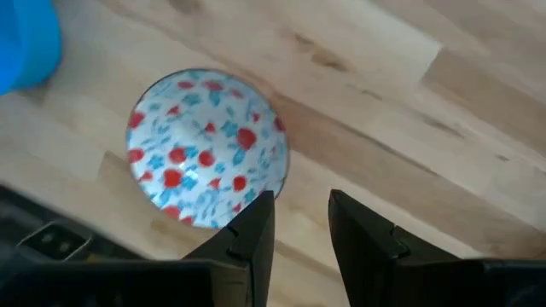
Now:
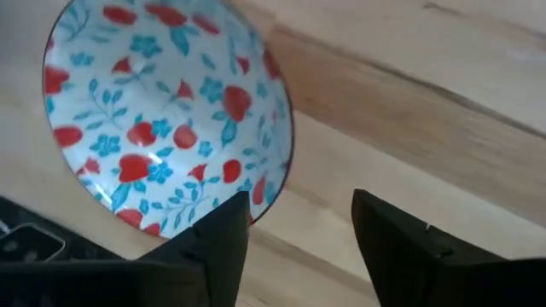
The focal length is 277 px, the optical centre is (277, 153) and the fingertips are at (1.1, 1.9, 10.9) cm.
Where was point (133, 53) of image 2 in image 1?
[182, 103]
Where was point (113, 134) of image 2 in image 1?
[160, 154]
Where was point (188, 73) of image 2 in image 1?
[214, 117]
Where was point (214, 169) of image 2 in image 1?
[226, 181]
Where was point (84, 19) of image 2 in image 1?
[165, 86]
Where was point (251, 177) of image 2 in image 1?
[254, 188]
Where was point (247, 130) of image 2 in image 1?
[252, 157]
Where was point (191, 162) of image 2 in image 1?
[210, 176]
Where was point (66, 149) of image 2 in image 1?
[133, 164]
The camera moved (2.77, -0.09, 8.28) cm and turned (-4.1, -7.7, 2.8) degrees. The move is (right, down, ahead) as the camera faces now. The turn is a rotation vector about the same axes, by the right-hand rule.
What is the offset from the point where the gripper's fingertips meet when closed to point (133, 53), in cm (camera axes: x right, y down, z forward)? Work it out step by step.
Match in image 1: (182, 103)
Lens distortion: small
Corrected for the turn = (182, 103) rotated by (4.1, 7.7, -2.8) degrees = (218, 88)
Shift in x = 218 - 133 = 85 px
Pixels from centre = 218 - 277 = -59 px
Depth = (focal length · move right - pixels from centre · move ahead) / shift = (277 · 2.77 - (-59) · 8.28) / 85 = (767.29 - (-488.52)) / 85 = 1255.81 / 85 = 14.8 cm
Right of the camera = (x - centre x) · depth / focal length = (133 - 277) · 14.8 / 277 = -7.7 cm
Down from the camera = (y - centre y) · depth / focal length = (53 - 153) · 14.8 / 277 = -5.3 cm
From the fingertips = (right, down, depth) - fingertips = (-7.7, -5.3, 14.8) - (1.1, 1.9, 10.9) = (-8.8, -7.2, 3.9) cm
Between the fingers? no
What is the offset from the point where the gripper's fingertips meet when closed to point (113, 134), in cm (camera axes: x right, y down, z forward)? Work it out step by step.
Match in image 1: (160, 154)
Lens distortion: small
Corrected for the turn = (160, 154) rotated by (4.1, 7.7, -2.8) degrees = (201, 139)
Shift in x = 201 - 113 = 88 px
Pixels from centre = 201 - 277 = -76 px
Depth = (focal length · move right - pixels from centre · move ahead) / shift = (277 · 2.77 - (-76) · 8.28) / 88 = (767.29 - (-629.28)) / 88 = 1396.57 / 88 = 15.9 cm
Right of the camera = (x - centre x) · depth / focal length = (113 - 277) · 15.9 / 277 = -9.4 cm
Down from the camera = (y - centre y) · depth / focal length = (134 - 153) · 15.9 / 277 = -1.1 cm
From the fingertips = (right, down, depth) - fingertips = (-9.4, -1.1, 15.9) - (1.1, 1.9, 10.9) = (-10.5, -3.0, 5.0) cm
Between the fingers? no
